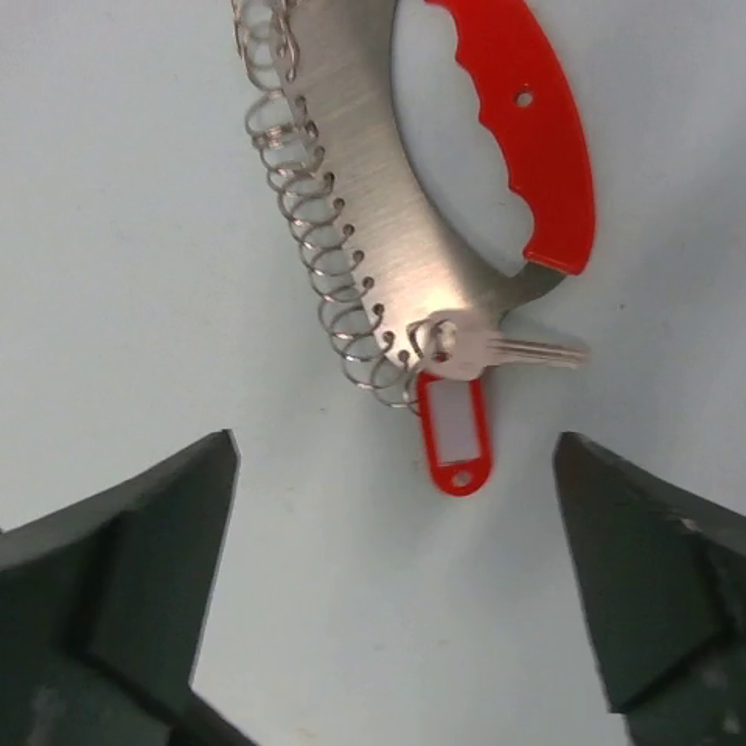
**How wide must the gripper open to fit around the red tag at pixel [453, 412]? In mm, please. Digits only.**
21

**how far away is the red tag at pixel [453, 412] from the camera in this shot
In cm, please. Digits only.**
20.6

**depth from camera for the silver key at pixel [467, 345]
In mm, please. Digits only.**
204

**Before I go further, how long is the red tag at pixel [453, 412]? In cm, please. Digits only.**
3.9

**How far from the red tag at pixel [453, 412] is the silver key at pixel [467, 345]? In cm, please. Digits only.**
2.3

